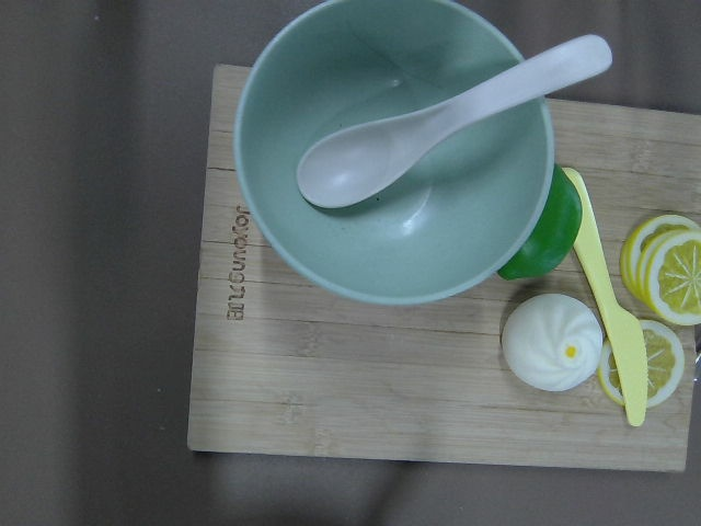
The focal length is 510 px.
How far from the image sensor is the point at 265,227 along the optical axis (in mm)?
204

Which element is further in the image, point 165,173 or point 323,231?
point 165,173

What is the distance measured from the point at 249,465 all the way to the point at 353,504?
0.242 feet

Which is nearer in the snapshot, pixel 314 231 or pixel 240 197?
pixel 314 231

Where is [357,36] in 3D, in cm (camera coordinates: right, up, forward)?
(0.3, 10.4, 23.5)

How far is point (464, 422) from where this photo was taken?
0.325 m

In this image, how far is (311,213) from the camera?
25.1 cm

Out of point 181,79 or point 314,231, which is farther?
point 181,79

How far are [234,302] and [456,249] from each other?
0.144 metres

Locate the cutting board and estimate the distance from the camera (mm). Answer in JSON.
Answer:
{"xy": [362, 384], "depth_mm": 319}

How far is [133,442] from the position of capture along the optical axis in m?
0.325

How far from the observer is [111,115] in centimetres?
31.8

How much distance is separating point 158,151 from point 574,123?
0.267m

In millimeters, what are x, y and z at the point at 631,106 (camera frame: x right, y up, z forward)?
(187, 104, 339)

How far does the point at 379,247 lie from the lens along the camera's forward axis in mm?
257

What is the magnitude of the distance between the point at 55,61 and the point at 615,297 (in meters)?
0.387

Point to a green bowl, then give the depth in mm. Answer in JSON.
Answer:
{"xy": [340, 88], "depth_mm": 253}

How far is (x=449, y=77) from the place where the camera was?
24.8 cm

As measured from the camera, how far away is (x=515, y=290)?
324 mm
